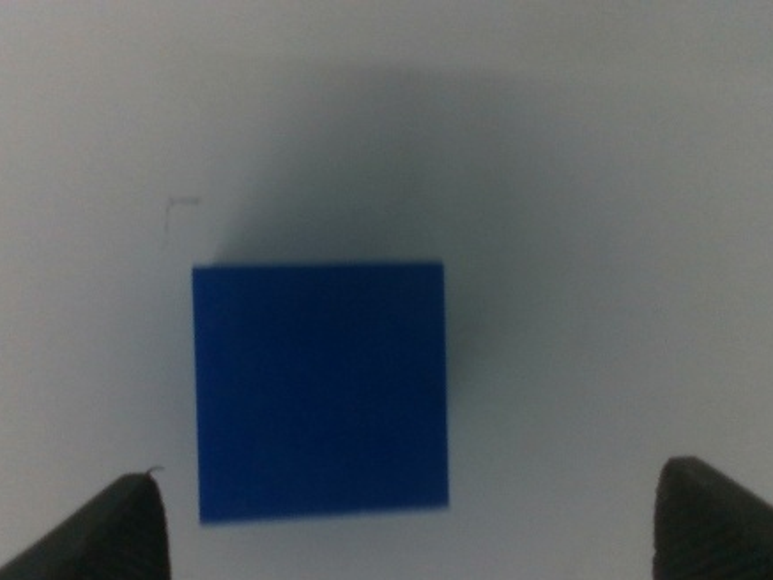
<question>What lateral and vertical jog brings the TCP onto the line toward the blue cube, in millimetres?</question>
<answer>Left: 19 mm / up: 3 mm</answer>
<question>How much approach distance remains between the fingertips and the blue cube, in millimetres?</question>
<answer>About 69 mm</answer>
